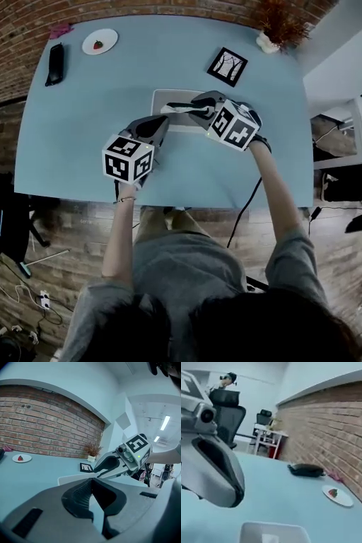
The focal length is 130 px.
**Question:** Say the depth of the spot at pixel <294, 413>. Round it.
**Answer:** 242 cm

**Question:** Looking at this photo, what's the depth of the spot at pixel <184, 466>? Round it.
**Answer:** 11 cm

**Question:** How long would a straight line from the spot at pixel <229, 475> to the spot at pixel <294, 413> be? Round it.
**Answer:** 244 cm

